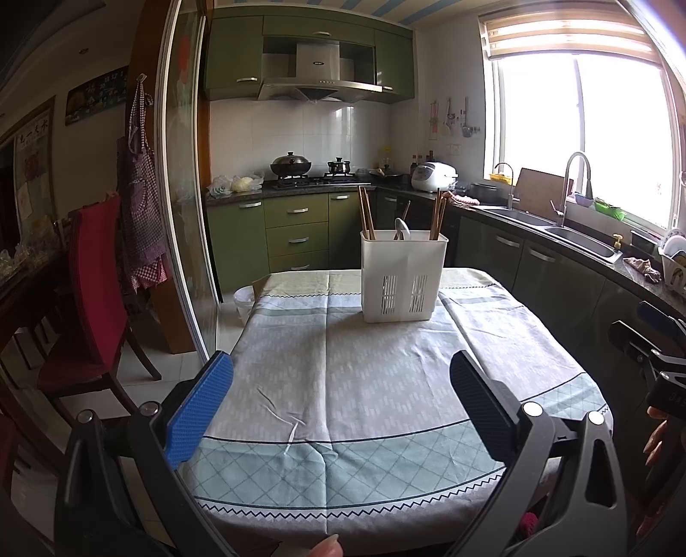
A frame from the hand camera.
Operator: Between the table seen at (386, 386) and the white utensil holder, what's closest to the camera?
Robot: the table
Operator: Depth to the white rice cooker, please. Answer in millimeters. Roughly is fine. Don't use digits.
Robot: one thousand five hundred seventy-four millimetres
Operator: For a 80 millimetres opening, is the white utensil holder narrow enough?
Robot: no
